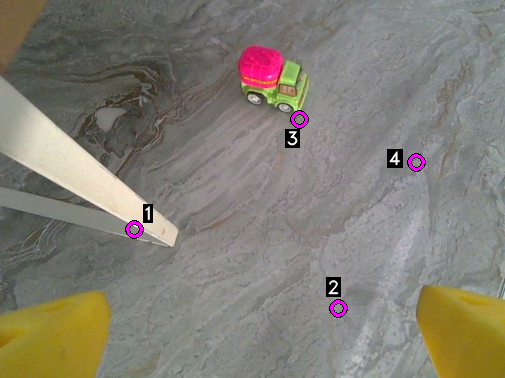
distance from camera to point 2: 19.2 cm
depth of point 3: 23.3 cm
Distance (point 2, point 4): 12.2 cm
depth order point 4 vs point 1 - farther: point 4
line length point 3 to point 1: 14.0 cm
